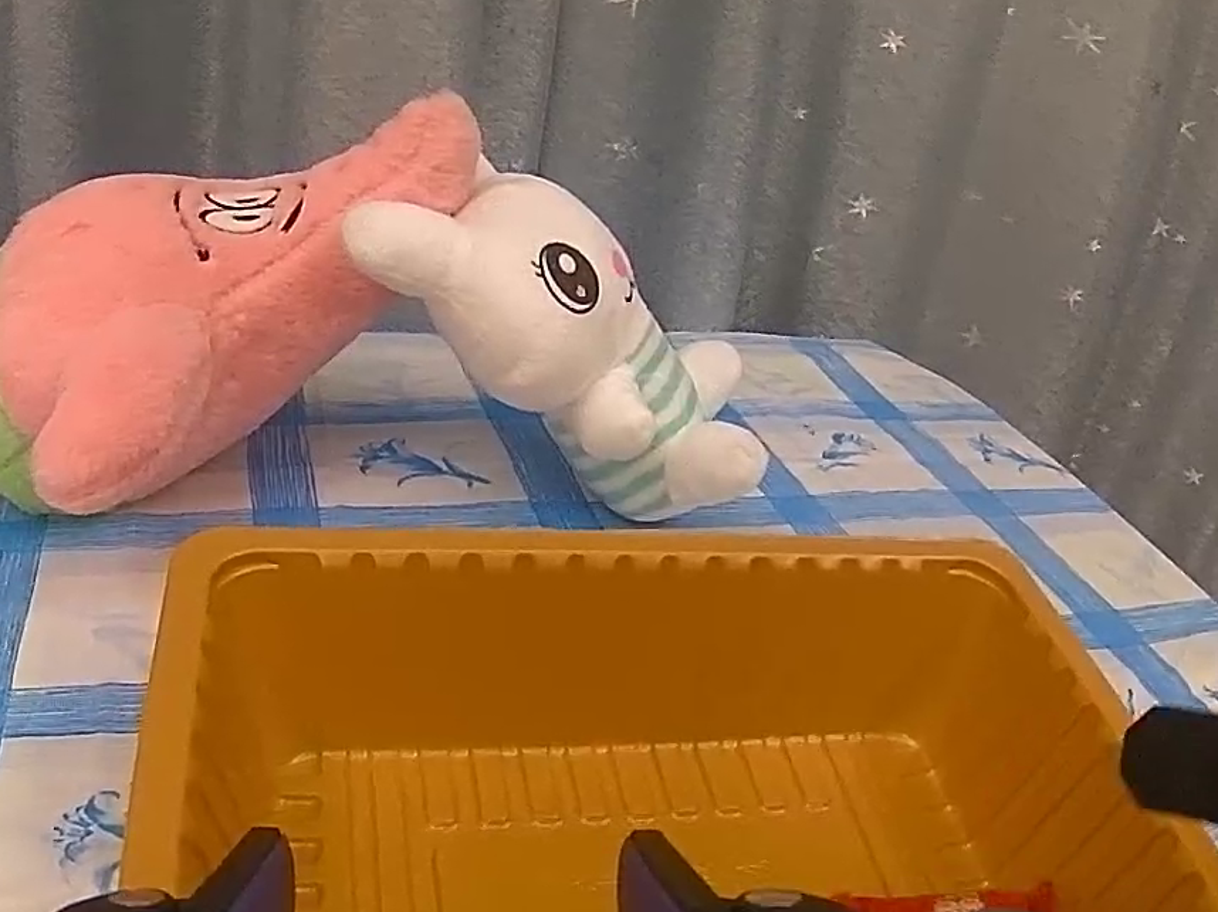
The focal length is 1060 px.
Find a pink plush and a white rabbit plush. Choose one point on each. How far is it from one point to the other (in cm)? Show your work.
Pink plush: at (145, 321), depth ≈ 36.2 cm
White rabbit plush: at (524, 282), depth ≈ 37.1 cm
Difference in the image plane ≈ 13.7 cm
Depth difference = 37.1 - 36.2 = 0.9 cm
Distance = sqrt(difference in the image plane^2 + depth difference^2) = sqrt(13.7^2 + 0.9^2) = 13.7 cm
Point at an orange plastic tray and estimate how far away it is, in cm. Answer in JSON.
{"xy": [453, 716], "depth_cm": 31.8}
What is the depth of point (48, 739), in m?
0.32
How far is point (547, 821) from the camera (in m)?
0.30
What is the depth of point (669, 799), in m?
0.32
